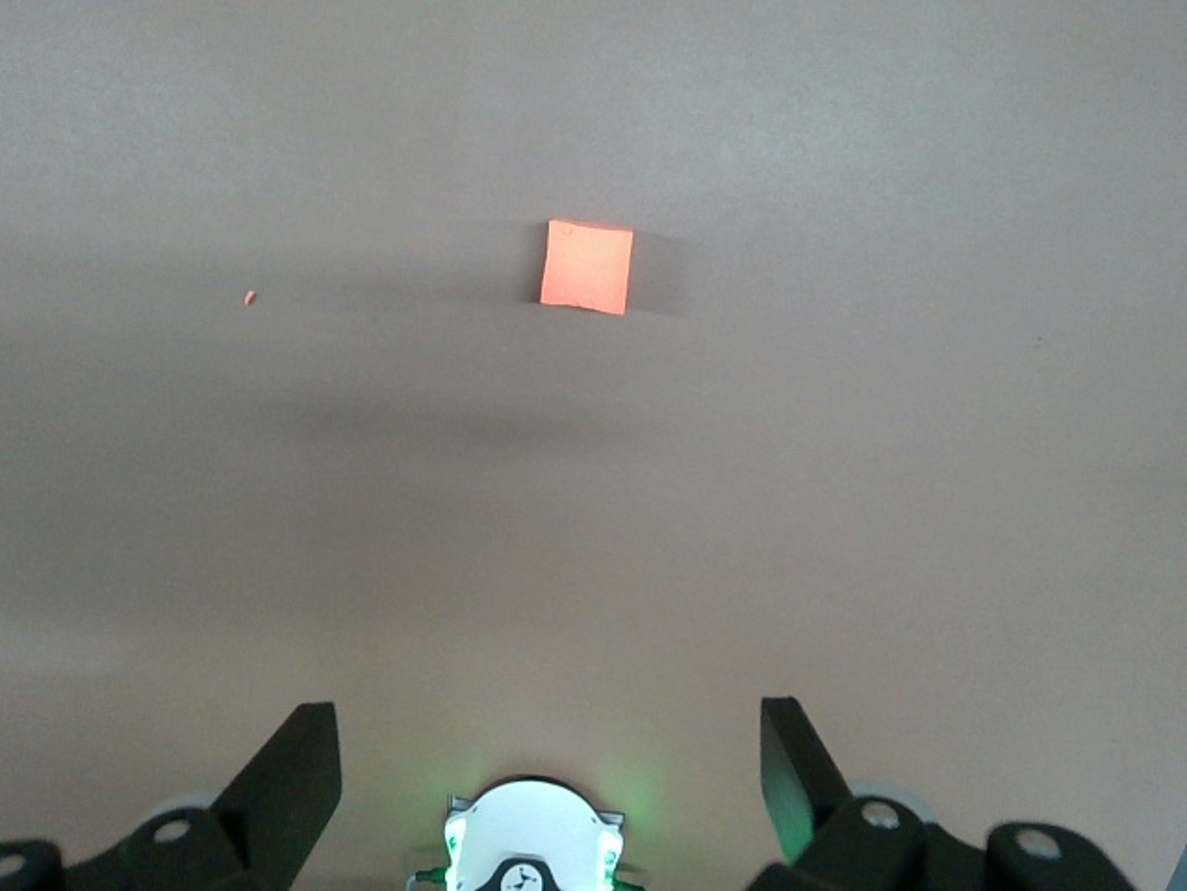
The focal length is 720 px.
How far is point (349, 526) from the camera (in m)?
0.66
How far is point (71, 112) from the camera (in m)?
0.55
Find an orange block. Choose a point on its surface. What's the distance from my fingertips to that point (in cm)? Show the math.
Where the fingertips would meet: at (550, 710), depth ≈ 16.4 cm
Orange block: at (587, 268), depth ≈ 52.7 cm
Forward = object depth - fingertip depth = 52.7 - 16.4 = 36.3 cm
Right of the fingertips ≈ 0.3 cm
Down from the fingertips ≈ -19.2 cm
Total distance = √(forward² + right² + down²) = √(36.3² + 0.3² + (-19.2)²) = 41.1 cm
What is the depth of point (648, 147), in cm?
54.5
